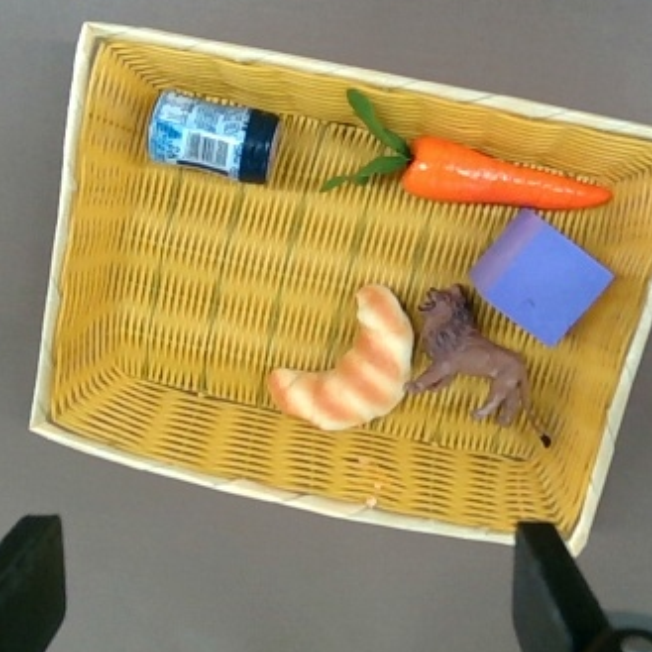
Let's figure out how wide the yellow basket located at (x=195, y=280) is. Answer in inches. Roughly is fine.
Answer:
13
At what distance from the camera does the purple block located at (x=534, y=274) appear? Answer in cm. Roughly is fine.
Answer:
43
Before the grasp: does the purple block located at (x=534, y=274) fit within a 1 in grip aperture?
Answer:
no
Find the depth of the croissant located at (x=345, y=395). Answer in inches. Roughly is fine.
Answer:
18
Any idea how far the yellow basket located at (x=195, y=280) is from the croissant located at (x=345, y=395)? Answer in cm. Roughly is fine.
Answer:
12
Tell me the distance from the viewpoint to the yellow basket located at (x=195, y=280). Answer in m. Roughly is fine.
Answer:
0.49
